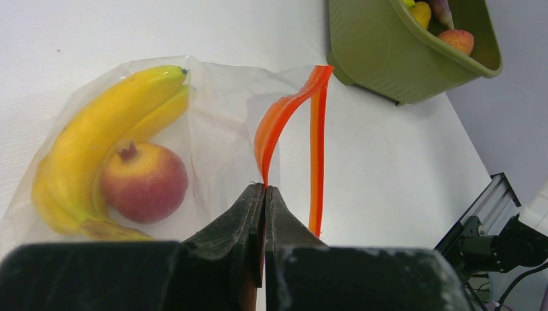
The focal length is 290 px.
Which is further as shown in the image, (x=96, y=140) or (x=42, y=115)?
(x=42, y=115)

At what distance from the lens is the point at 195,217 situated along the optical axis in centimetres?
33.6

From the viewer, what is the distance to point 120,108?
0.249 meters

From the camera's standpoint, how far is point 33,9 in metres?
0.318

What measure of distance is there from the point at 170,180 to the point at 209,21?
0.909ft

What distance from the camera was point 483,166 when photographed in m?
0.713

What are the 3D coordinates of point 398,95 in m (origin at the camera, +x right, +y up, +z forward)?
(0.231, 0.113, 0.541)

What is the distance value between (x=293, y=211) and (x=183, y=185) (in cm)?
17.5

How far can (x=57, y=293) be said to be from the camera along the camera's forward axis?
0.100 ft

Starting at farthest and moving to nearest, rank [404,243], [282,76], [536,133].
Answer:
[536,133]
[404,243]
[282,76]

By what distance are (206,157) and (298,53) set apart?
0.856ft

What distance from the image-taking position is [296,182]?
0.420 meters

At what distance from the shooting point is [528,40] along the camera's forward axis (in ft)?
2.030

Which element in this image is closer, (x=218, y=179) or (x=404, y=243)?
(x=218, y=179)

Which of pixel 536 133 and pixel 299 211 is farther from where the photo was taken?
pixel 536 133

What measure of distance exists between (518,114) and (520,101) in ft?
0.106

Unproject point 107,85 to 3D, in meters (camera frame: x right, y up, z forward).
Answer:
(-0.189, 0.079, 0.329)

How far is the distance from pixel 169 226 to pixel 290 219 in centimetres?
25.3

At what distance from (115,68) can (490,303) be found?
0.748 meters

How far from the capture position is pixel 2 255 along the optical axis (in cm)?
24.7

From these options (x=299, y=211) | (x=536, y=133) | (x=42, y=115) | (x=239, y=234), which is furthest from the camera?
(x=536, y=133)

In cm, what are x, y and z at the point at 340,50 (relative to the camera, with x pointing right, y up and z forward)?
(11.3, 17.9, 49.5)

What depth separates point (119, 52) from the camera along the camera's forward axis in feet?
1.150
